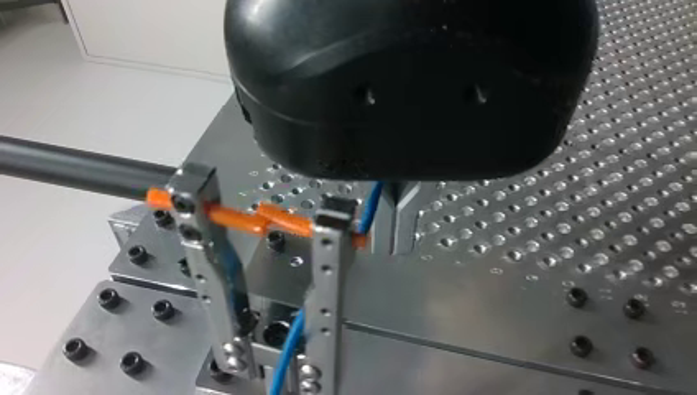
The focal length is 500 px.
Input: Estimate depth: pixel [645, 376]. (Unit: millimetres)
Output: 248 mm
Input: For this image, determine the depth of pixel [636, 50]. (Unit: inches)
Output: 19.0 in
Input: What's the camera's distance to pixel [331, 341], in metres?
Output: 0.107 m
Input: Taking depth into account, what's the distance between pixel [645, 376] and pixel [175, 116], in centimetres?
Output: 148.7 cm
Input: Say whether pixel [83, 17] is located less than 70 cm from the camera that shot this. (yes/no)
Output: no
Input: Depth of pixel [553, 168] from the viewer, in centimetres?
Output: 35.5 cm
